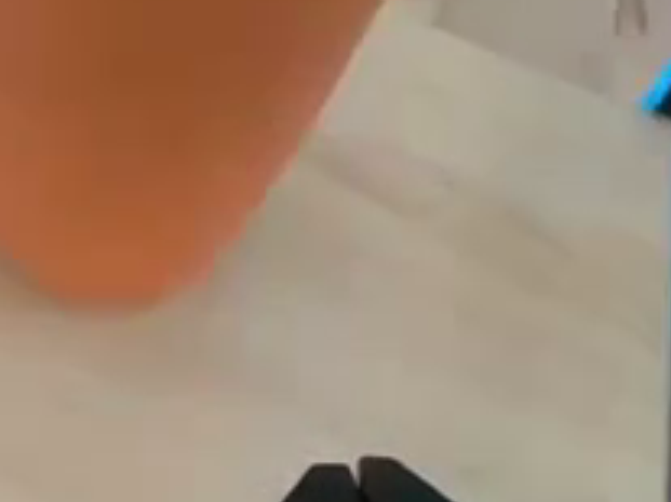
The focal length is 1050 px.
Compared to the point at (303, 374), how much farther from the lens is the point at (614, 273)? Round it.
Answer: 0.04 m.
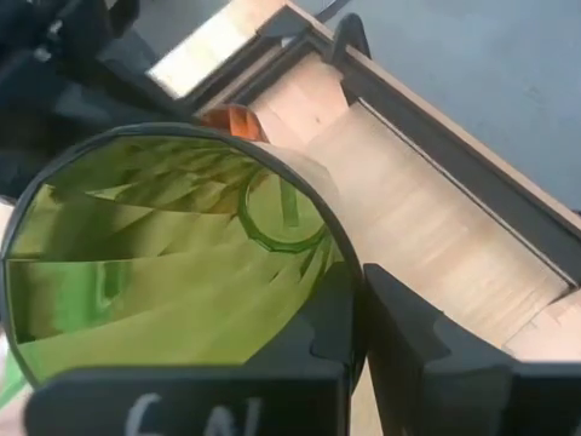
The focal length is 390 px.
Compared to the point at (335, 340), how much farther from the lens is the point at (559, 64)? Round it.
Answer: 1.15 m.
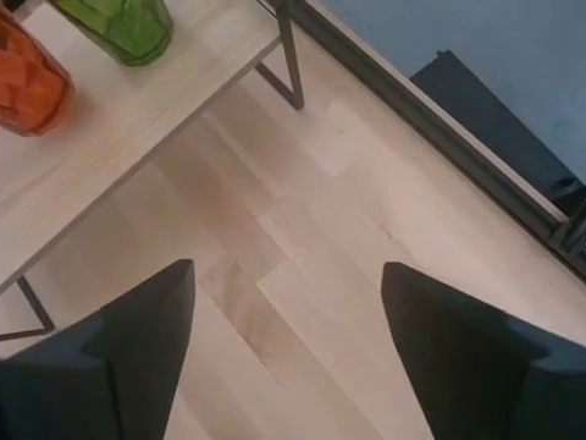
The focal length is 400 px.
Compared to the point at (72, 212), how much farther from the lens is the point at (346, 143)? Round it.
Answer: 0.13 m.
